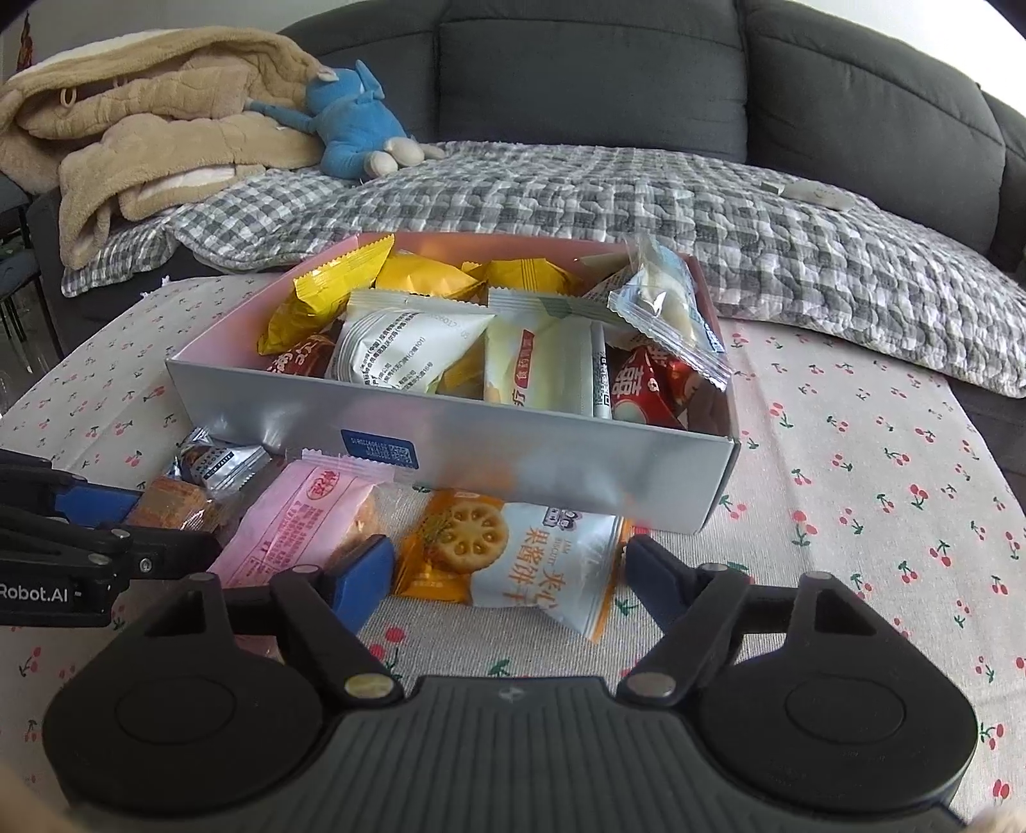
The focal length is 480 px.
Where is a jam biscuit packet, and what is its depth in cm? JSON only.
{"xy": [479, 550], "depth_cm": 14.5}
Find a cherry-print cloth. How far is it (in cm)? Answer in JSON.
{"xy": [864, 475], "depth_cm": 18.1}
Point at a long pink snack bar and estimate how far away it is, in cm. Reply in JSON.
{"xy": [301, 521], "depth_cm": 13.4}
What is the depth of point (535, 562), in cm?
14.1
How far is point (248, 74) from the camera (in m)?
0.571
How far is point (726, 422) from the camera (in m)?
0.145
